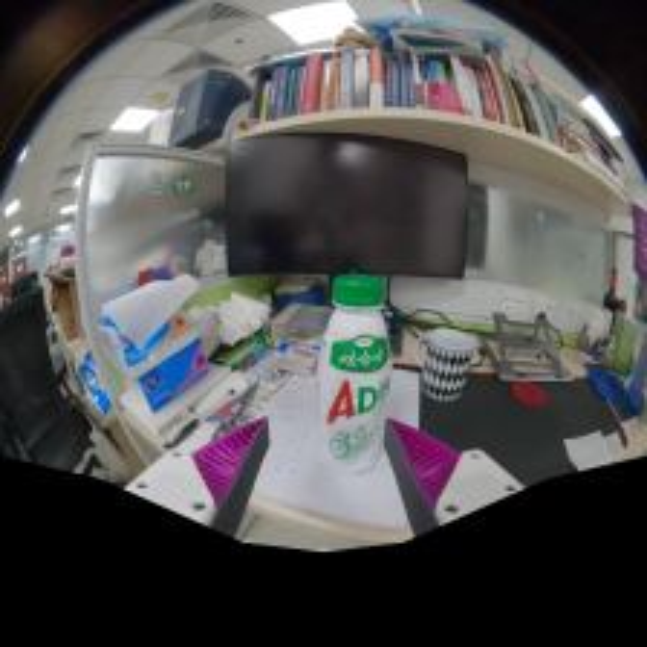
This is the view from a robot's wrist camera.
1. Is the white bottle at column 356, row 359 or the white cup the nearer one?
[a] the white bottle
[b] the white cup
a
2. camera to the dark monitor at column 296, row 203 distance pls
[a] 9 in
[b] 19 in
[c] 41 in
b
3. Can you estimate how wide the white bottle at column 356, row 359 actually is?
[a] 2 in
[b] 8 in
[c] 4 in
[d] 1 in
a
